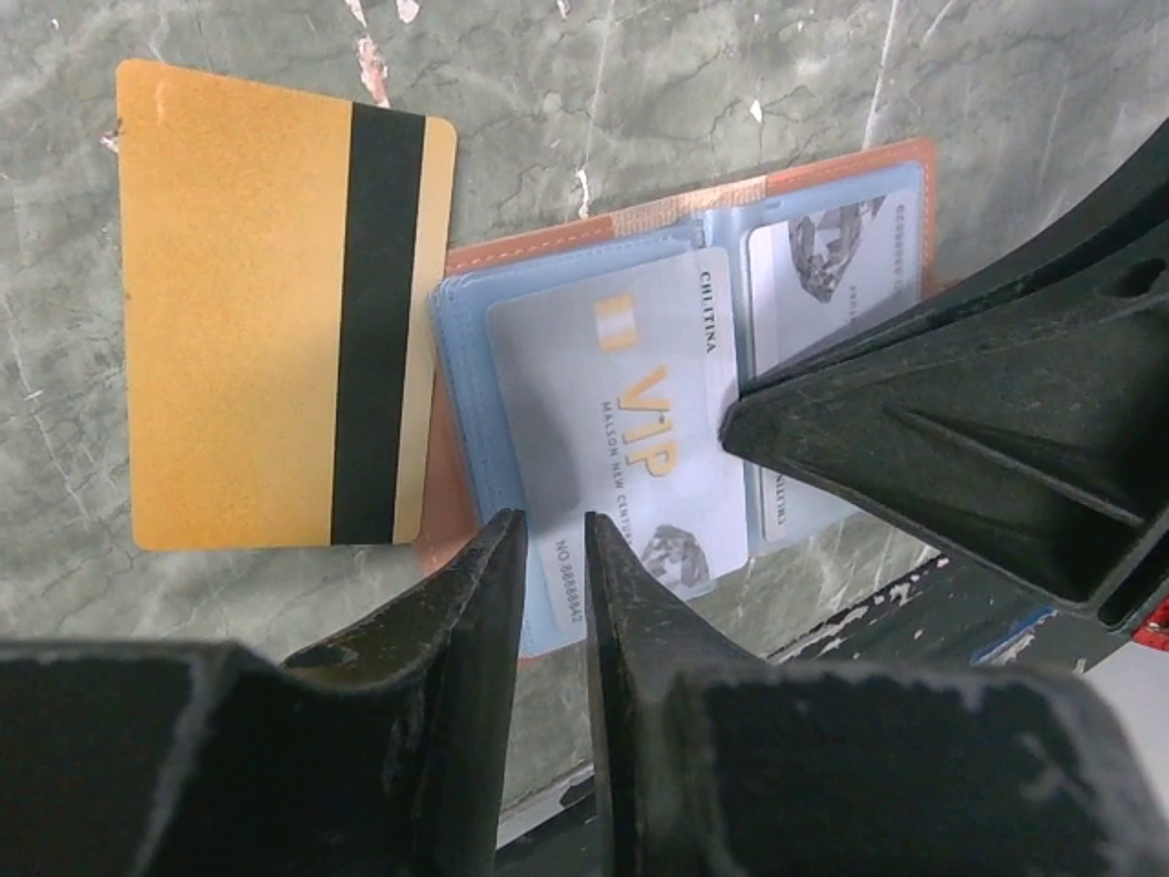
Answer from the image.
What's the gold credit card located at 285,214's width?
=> Probably around 0.051 m.
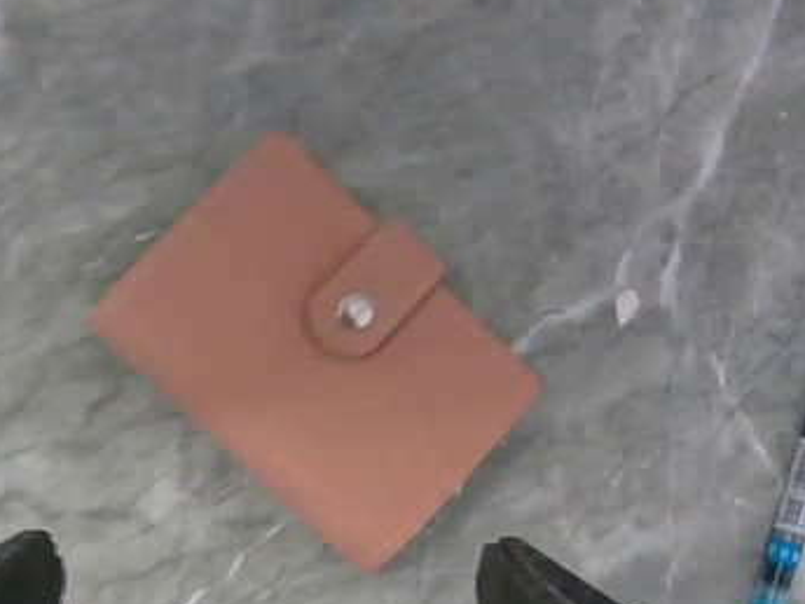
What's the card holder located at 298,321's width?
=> Probably around 0.104 m.
